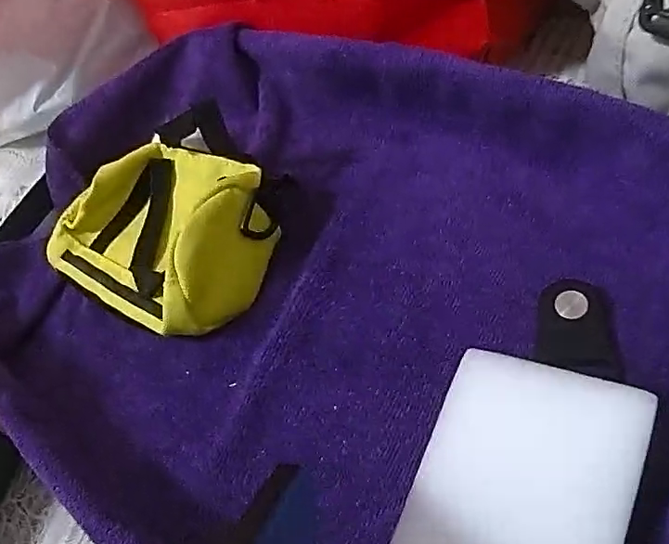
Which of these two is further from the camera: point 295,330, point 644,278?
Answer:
point 295,330
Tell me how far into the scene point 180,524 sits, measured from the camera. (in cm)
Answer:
17.1 cm
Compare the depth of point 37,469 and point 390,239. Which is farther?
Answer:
point 390,239
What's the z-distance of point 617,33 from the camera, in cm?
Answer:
16.8 cm
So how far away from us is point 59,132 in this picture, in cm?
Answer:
28.2 cm
